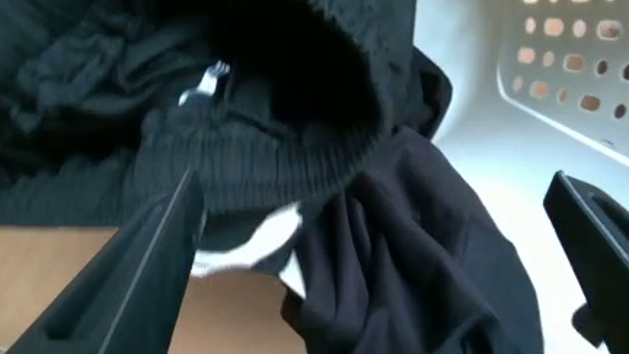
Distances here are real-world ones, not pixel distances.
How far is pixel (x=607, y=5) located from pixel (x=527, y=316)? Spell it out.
twenty-eight centimetres
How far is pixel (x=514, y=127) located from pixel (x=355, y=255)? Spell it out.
twenty-eight centimetres
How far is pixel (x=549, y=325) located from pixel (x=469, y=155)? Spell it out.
twenty-three centimetres
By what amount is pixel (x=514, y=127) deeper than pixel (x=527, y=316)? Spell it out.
eighteen centimetres
